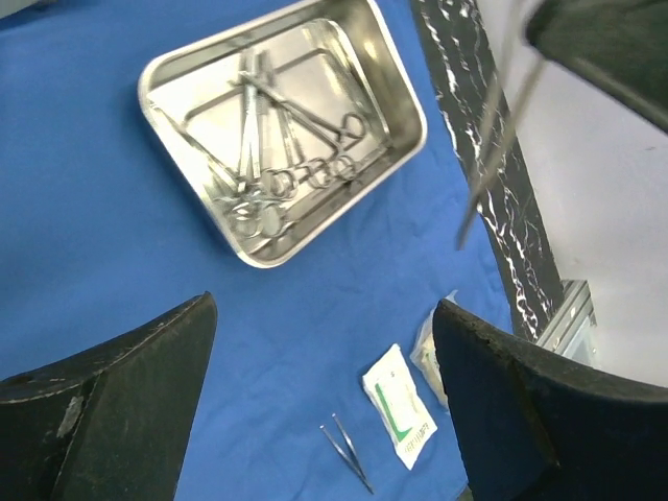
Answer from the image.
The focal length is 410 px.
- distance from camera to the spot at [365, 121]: 41.2 centimeters
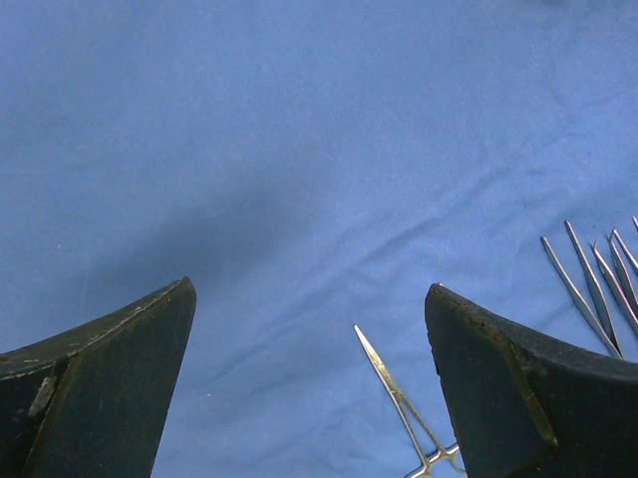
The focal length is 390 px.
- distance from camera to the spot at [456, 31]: 23.4 centimeters
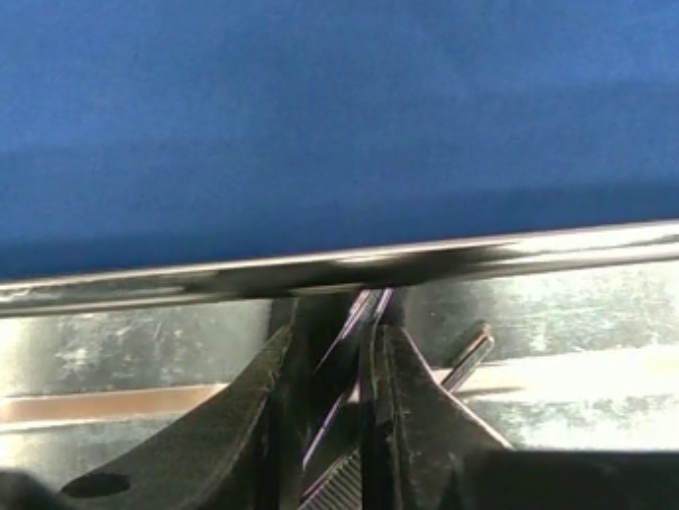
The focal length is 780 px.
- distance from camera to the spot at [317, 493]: 15.3 centimeters
